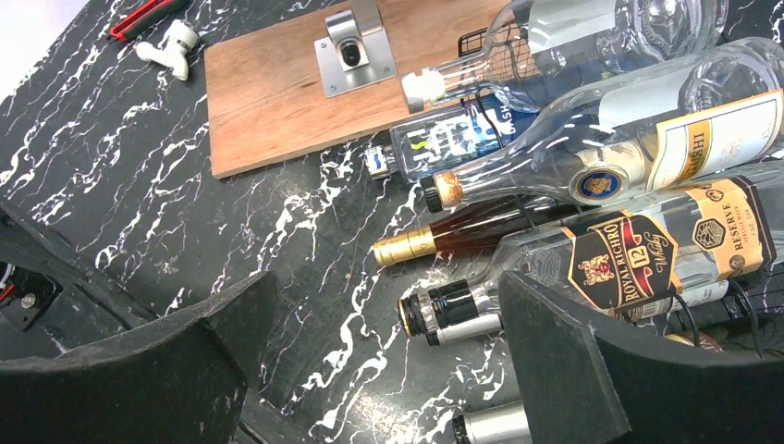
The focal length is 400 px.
[request] Panning which way, left or right, would be a mistake if you want the whisky bottle at pixel [670, 122] centred in the shot?
[1] left [2] right
[reply] 1
[request] If a vertical line swept across the image from left to right, which would it hit last: the black cap at pixel [428, 184] or the whisky bottle at pixel [670, 122]?
[1] the whisky bottle [2] the black cap
[reply] 1
